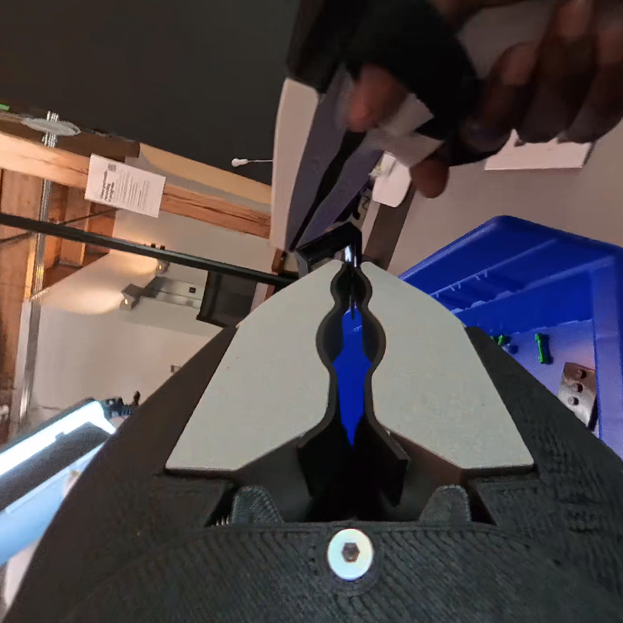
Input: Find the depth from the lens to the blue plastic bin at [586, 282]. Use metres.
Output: About 0.169 m from the camera.
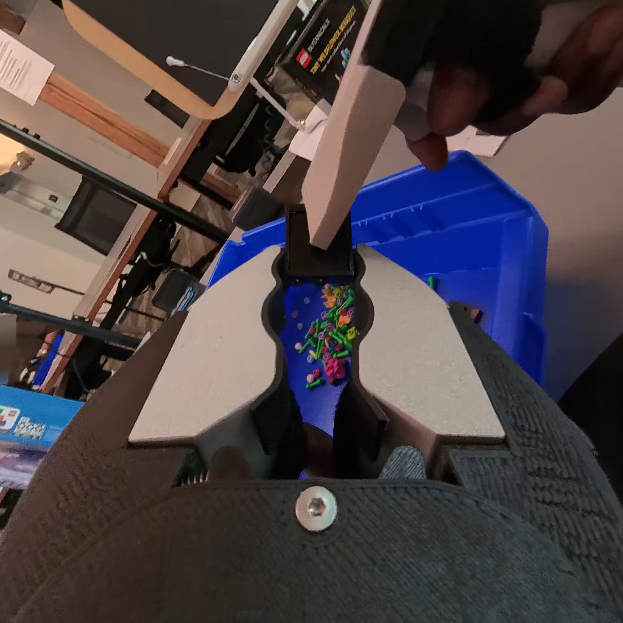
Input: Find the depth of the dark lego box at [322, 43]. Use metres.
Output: About 0.379 m from the camera.
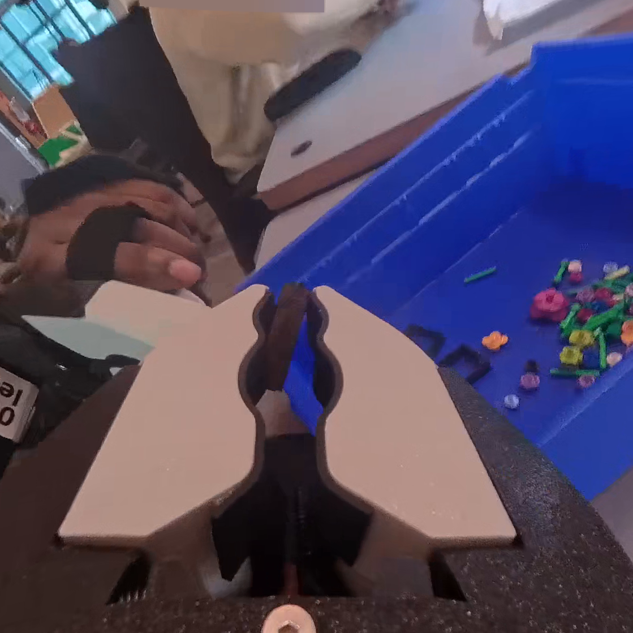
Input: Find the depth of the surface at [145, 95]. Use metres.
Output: About 0.923 m from the camera.
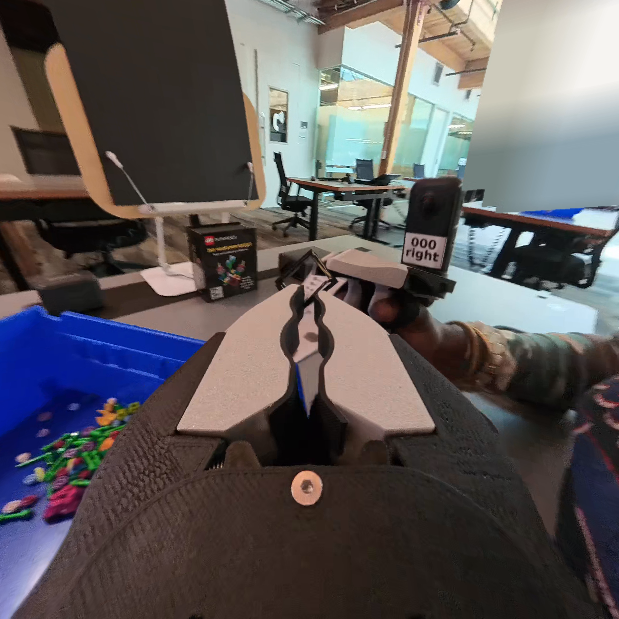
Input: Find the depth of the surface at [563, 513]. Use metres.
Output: About 0.227 m from the camera.
